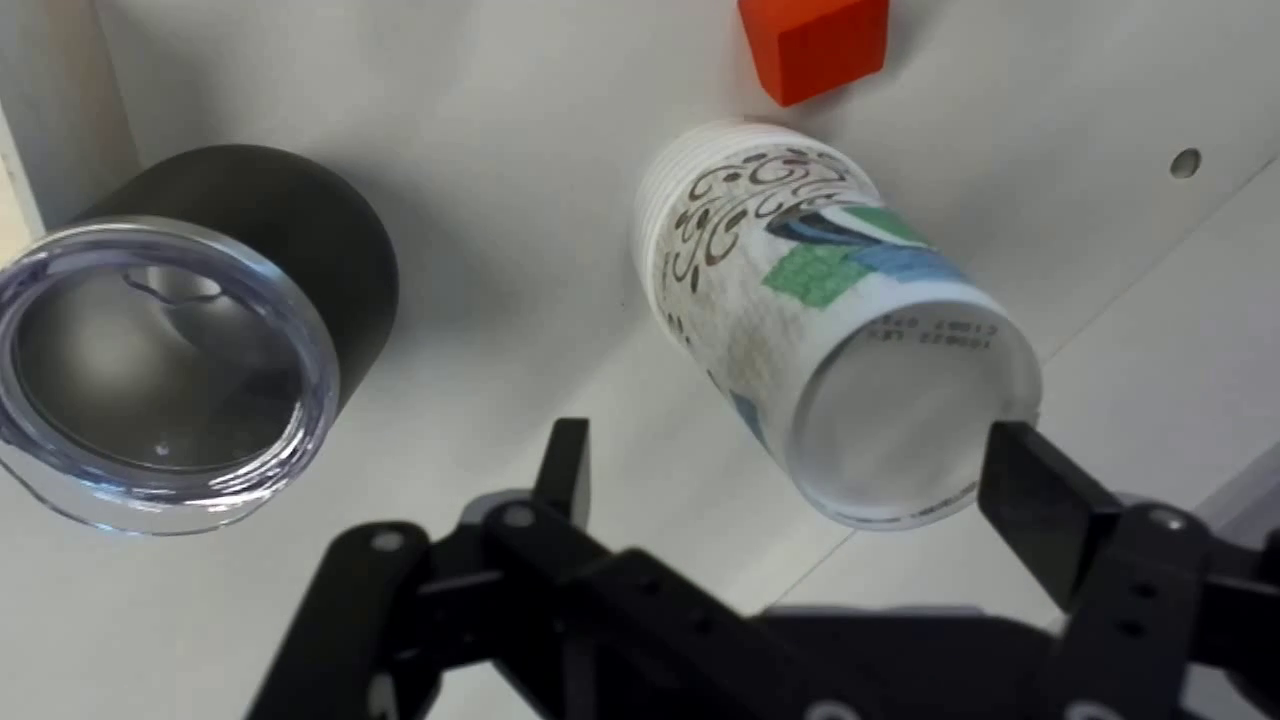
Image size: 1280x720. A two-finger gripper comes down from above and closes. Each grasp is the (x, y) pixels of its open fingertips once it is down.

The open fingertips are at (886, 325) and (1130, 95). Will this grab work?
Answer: No

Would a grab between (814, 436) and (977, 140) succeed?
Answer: No

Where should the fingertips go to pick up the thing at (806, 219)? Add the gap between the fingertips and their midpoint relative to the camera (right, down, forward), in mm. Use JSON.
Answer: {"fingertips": [[712, 441], [963, 217]], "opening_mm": 89, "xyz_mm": [50, -8, 198]}

